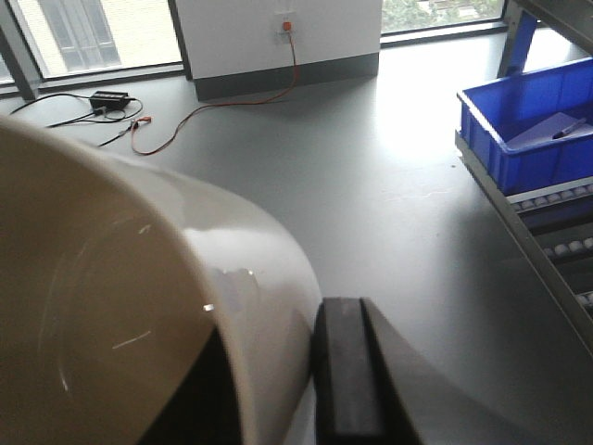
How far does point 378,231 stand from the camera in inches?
60.30

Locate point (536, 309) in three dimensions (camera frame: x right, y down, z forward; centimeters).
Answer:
(65.1, 27.6, 126.8)

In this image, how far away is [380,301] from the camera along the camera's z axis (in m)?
1.326

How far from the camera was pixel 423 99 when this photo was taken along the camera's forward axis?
6.995 ft

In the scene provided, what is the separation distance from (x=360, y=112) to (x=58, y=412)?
2.037 m

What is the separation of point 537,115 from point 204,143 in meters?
1.282

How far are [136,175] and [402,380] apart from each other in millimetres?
63

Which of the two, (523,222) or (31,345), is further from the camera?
(523,222)

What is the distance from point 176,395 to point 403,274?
1.365 meters

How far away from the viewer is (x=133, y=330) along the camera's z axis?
0.528ft

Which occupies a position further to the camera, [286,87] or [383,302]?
[286,87]

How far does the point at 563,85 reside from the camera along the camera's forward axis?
1.468m

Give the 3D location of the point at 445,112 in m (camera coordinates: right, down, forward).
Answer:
(0.647, -0.418, 2.034)

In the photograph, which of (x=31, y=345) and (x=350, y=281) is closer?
(x=31, y=345)

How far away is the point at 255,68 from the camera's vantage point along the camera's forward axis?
2.205 metres

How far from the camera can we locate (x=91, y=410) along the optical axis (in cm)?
15.4

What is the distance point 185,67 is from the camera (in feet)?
7.908
